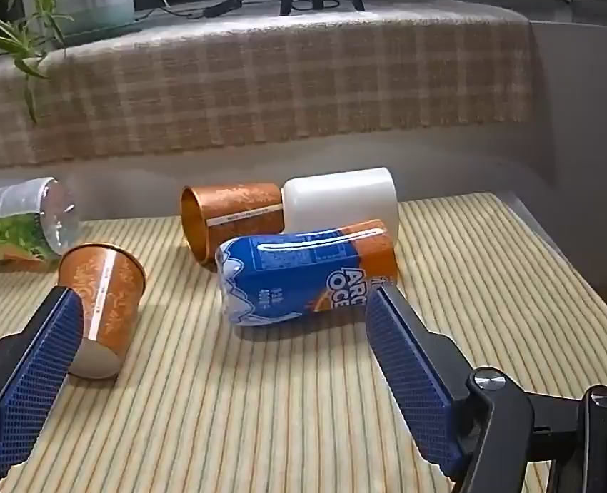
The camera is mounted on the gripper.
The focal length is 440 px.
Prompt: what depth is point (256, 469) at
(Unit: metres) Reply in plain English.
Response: Looking through the camera, point (256, 469) is about 0.232m away.

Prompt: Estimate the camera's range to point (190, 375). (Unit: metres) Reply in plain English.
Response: The distance between the lens and point (190, 375) is 0.293m.

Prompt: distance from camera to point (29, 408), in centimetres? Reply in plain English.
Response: Relative to the camera, point (29, 408) sits at a depth of 7.7cm.

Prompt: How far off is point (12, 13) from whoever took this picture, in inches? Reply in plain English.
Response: Looking through the camera, point (12, 13) is about 36.0in away.

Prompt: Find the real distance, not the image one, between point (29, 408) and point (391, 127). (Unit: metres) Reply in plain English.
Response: In the real scene, point (29, 408) and point (391, 127) are separated by 0.474m, point to point.

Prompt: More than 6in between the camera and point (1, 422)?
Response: No.

